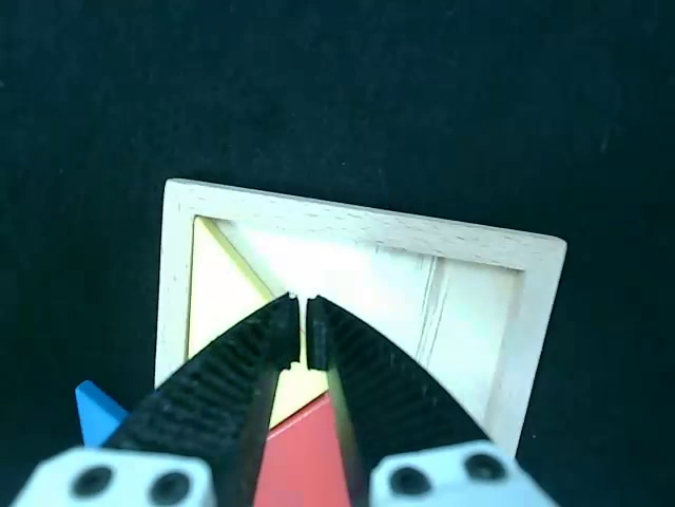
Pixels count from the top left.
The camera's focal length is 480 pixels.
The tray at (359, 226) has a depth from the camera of 14.9 centimeters.
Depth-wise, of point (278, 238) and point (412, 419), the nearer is point (412, 419).
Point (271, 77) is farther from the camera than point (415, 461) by 7.1 centimeters.
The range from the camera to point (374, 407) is 9.3 centimeters.
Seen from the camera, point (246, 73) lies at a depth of 15.0 centimeters.
